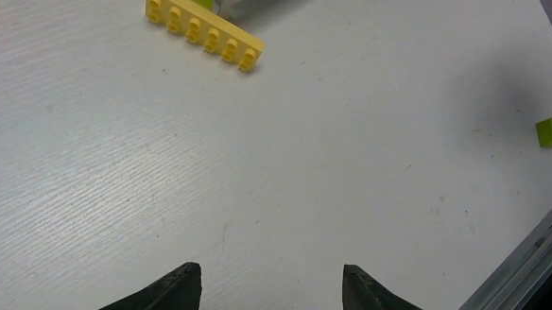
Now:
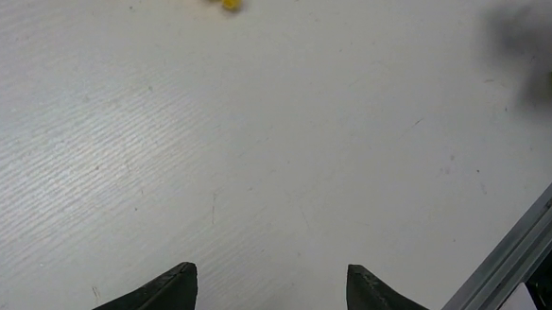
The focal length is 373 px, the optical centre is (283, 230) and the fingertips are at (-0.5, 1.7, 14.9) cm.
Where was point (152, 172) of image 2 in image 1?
[173, 205]
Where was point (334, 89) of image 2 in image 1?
[333, 137]
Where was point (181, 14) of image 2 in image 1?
[204, 75]
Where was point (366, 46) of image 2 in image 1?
[362, 101]
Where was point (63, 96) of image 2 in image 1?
[105, 141]
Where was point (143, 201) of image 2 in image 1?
[164, 229]
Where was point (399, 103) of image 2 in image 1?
[391, 150]
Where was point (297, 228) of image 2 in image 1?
[297, 257]
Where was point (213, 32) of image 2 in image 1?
[230, 90]
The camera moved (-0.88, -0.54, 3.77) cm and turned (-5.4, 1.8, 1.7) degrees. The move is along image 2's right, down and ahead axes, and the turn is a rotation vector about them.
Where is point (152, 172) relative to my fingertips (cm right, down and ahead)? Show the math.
Match in image 1: (173, 205)
Lens distortion: small
Without the rotation = (173, 205) rotated by (5.4, -1.8, -1.7) degrees = (158, 172)
Shift in x = 158 - 152 = 6 px, too small to triangulate
Depth by eye ≈ 24.9 cm
Right of the camera = (x - centre x) × depth / focal length = (152 - 283) × 24.9 / 373 = -8.7 cm
Down from the camera = (y - centre y) × depth / focal length = (172 - 230) × 24.9 / 373 = -3.9 cm
Offset = (right, down, depth) - fingertips = (-8.7, -3.9, 24.9) - (-0.5, 1.7, 14.9) = (-8.2, -5.6, 10.0) cm
If I closed now, would that point be between the fingertips? no
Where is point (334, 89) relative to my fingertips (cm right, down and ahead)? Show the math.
Match in image 1: (333, 137)
Lens distortion: small
Without the rotation = (333, 137) rotated by (5.4, -1.8, -1.7) degrees = (319, 98)
Shift in x = 319 - 334 = -15 px
Pixels from centre = 319 - 283 = 36 px
Depth = (focal length × move right - pixels from centre × move ahead) / shift = (373 × (-0.88) - 36 × 3.77) / (-15) = (-328.24 - 135.72) / (-15) = -463.96 / (-15) = 30.9 cm
Right of the camera = (x - centre x) × depth / focal length = (334 - 283) × 30.9 / 373 = 4.2 cm
Down from the camera = (y - centre y) × depth / focal length = (89 - 230) × 30.9 / 373 = -11.7 cm
Offset = (right, down, depth) - fingertips = (4.2, -11.7, 30.9) - (-0.5, 1.7, 14.9) = (4.7, -13.4, 16.0) cm
If I closed now, would that point be between the fingertips? no
